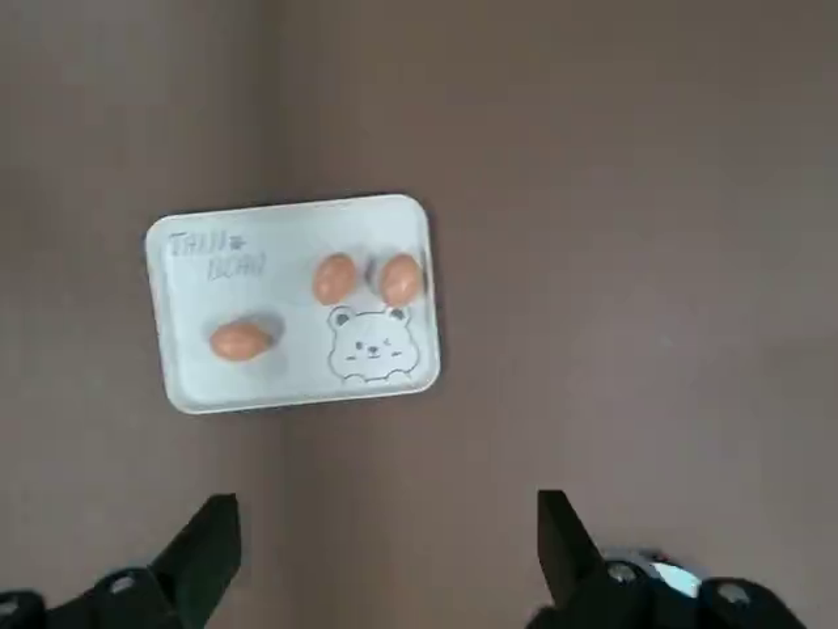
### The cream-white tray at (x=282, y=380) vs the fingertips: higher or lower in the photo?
higher

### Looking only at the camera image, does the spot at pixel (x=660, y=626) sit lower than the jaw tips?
yes

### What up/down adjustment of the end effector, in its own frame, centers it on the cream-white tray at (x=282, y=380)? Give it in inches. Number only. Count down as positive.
2.6

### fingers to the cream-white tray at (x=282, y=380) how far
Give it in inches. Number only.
17.6

